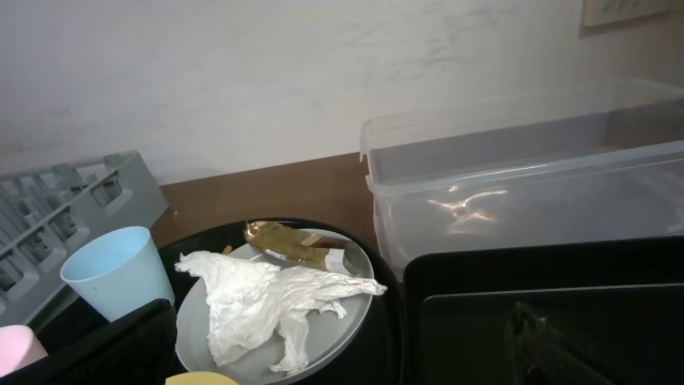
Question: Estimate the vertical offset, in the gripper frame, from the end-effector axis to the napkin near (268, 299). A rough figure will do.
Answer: The TCP, moving up or down in gripper coordinates to center on the napkin near (268, 299), needs to go 16 cm down.

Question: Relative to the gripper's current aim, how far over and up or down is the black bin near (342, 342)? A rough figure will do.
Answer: You'd go 0 cm to the right and 15 cm down.

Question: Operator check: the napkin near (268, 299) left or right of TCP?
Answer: Left, judging by the image.

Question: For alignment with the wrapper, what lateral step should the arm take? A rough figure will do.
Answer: Estimate: 5 cm to the left.

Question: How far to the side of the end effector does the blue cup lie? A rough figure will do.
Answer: 19 cm to the left.

